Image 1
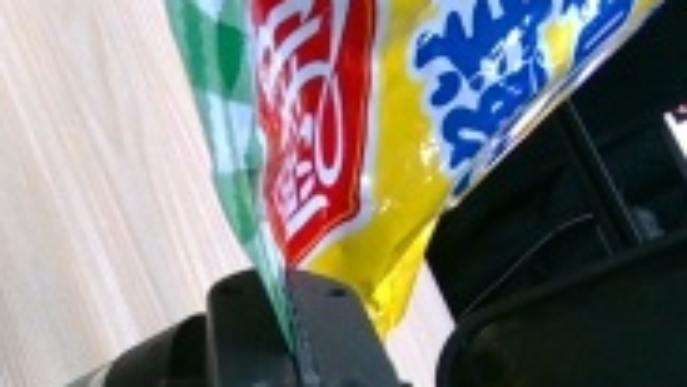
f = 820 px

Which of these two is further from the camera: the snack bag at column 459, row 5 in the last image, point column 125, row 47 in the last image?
Point column 125, row 47 in the last image

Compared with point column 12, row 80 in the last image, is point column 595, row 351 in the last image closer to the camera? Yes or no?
Yes

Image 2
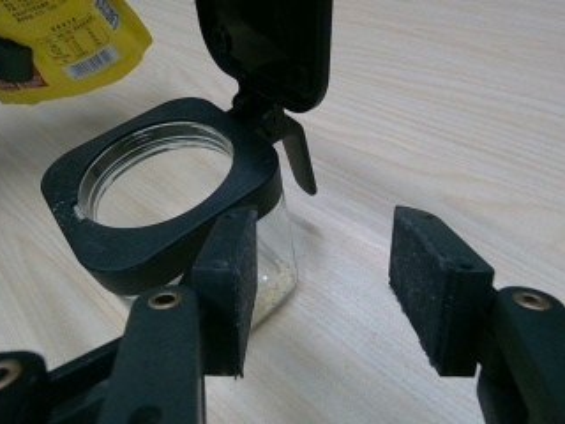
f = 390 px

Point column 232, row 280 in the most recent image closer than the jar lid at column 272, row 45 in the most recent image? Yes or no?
Yes

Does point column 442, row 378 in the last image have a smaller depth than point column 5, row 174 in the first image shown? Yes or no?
Yes

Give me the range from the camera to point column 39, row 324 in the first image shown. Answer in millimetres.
209 millimeters

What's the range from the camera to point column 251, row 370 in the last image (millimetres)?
171 millimeters

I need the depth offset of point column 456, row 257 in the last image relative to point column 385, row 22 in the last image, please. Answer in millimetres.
-306 millimeters

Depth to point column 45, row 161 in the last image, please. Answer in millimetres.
292 millimeters

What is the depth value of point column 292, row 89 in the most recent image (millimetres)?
132 millimeters

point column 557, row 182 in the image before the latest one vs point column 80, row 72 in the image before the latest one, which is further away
Point column 557, row 182 in the image before the latest one

